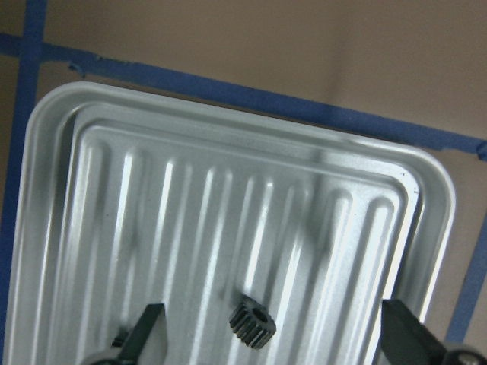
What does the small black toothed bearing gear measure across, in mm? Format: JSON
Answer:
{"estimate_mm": 21}
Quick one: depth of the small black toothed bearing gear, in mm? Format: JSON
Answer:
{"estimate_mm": 167}
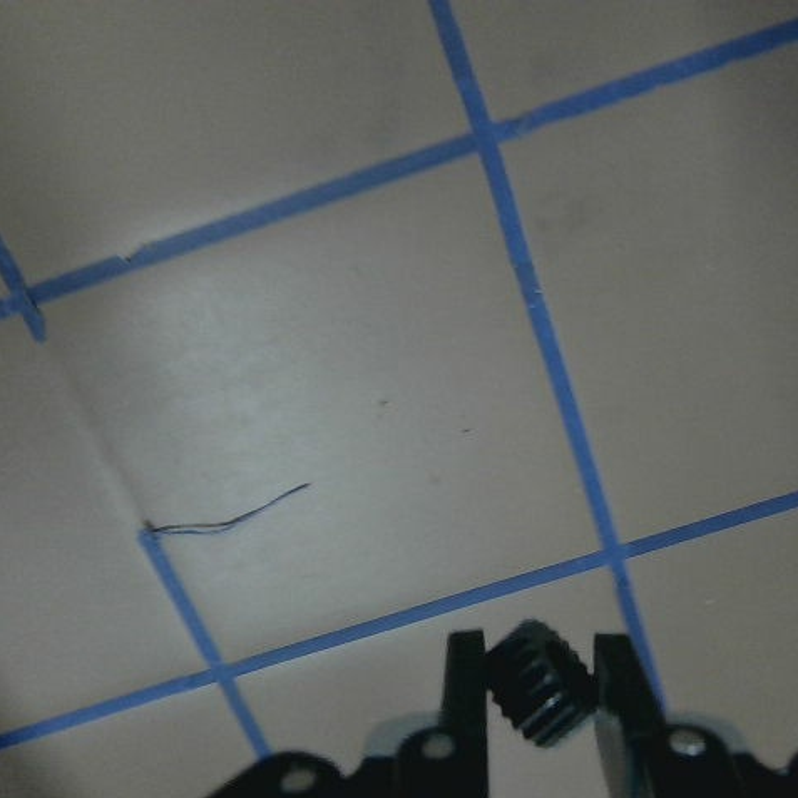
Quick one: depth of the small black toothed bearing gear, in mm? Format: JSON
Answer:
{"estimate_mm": 145}
